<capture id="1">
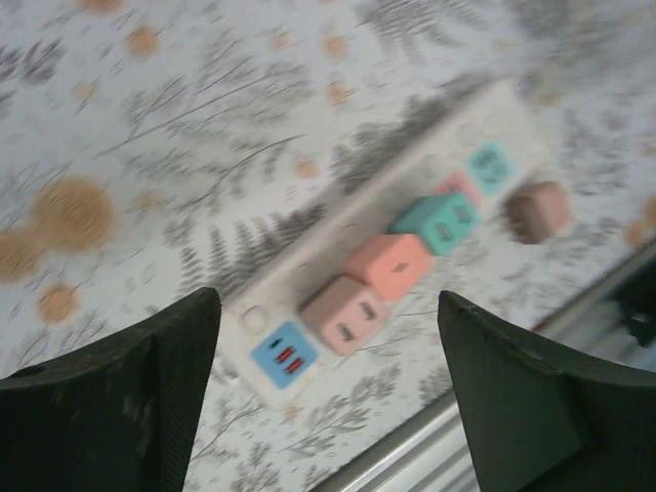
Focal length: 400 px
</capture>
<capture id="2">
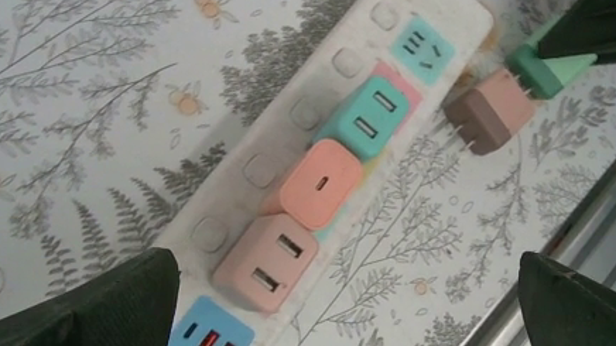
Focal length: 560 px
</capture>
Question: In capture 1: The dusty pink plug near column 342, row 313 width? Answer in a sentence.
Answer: My estimate is 40 millimeters.

